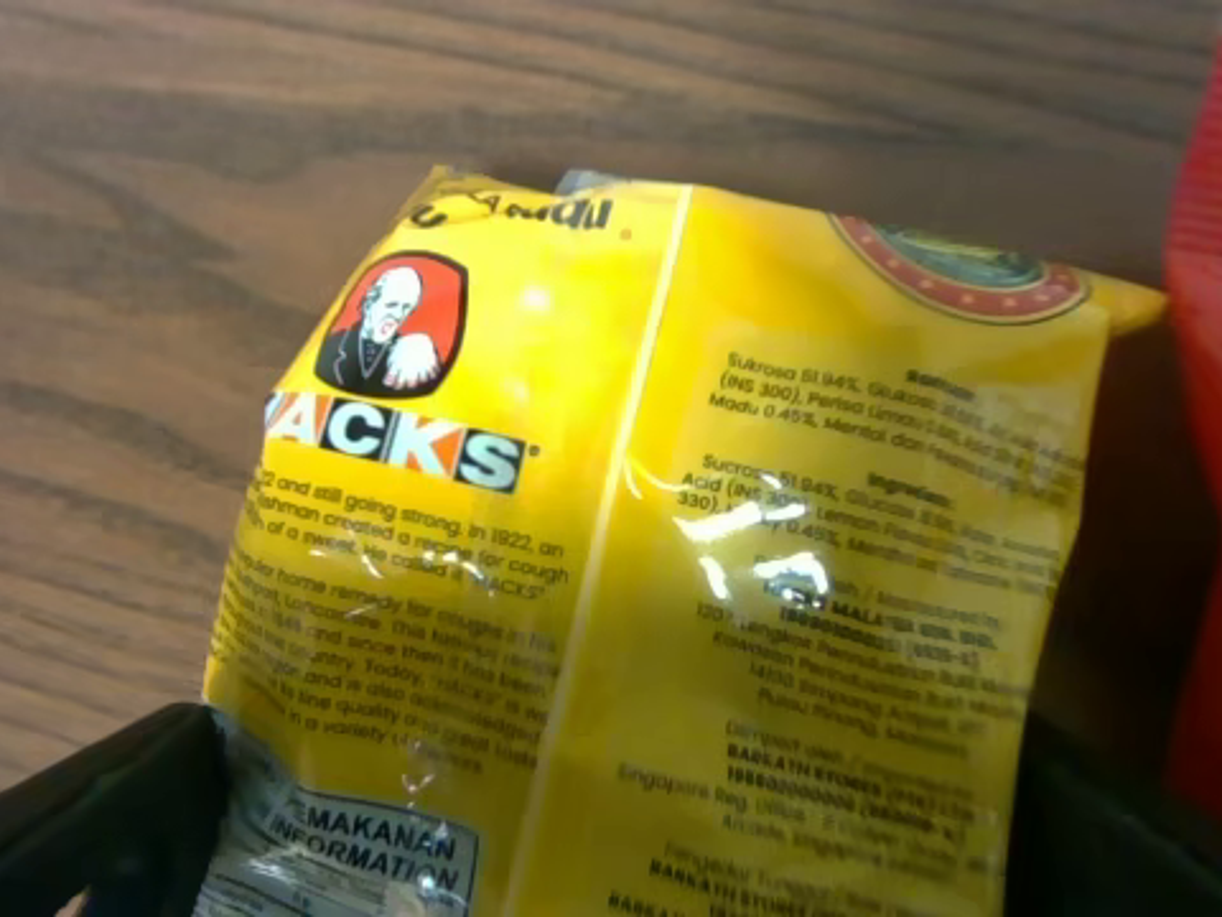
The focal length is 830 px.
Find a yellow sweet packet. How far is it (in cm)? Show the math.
Pixel: (655, 533)
Opposite edges: (245, 507), (1032, 672)
Apparent size = √((1032 - 245)² + (672 - 507)²) = 804 px
Real size ≈ 8.3 cm
Distance from the camera = focal length × real size / apparent size = 830 × 8.3 / 804 = 8.6 cm
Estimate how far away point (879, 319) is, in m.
0.087
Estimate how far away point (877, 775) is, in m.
0.079
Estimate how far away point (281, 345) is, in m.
0.146
